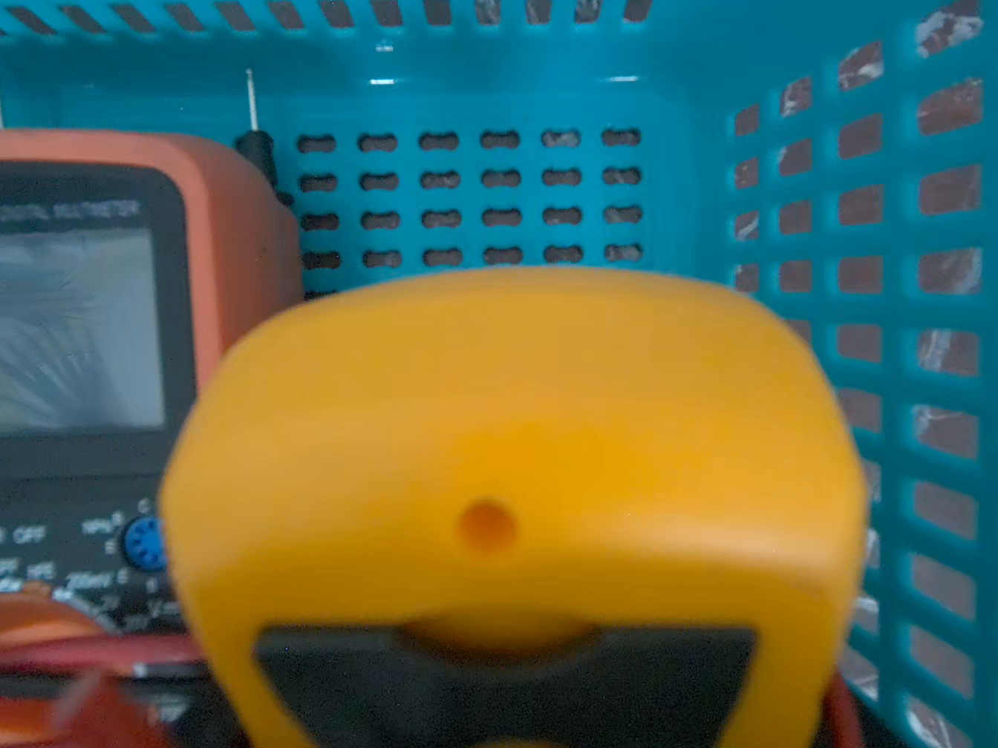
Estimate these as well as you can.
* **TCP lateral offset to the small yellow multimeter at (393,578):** 12 mm left
